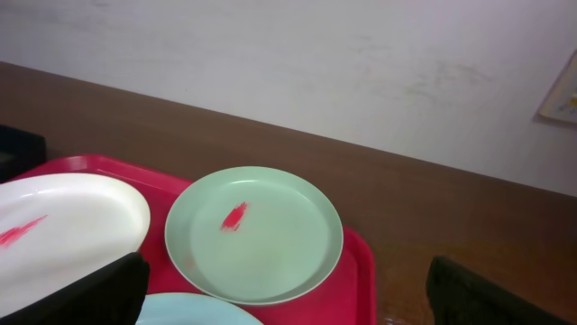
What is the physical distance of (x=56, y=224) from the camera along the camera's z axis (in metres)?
0.302

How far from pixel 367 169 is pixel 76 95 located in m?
0.608

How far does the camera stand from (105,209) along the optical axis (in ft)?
1.074

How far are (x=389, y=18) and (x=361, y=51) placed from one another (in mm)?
72

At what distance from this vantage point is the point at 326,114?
24.25 inches

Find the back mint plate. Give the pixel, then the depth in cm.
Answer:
(254, 236), 32.6 cm

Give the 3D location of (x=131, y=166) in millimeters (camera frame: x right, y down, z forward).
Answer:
(-207, 7, 390)

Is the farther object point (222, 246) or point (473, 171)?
point (473, 171)

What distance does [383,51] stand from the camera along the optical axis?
0.544 metres

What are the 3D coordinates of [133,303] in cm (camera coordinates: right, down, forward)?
(-4.6, 4.3, 8.7)

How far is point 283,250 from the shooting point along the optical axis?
0.316 metres

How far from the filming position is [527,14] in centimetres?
47.9

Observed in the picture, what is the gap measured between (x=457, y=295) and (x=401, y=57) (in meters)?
0.545

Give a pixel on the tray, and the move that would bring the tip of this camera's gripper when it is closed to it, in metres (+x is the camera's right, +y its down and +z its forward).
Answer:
(355, 270), offset (0.075, 0.082, 0.219)

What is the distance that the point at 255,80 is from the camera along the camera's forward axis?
0.610m

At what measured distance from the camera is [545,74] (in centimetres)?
51.4

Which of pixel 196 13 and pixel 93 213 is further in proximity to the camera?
pixel 196 13

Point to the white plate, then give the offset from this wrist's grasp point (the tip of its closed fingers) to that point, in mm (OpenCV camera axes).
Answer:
(62, 225), offset (-233, 32, 207)

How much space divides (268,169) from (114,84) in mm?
495

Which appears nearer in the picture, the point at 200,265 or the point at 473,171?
the point at 200,265
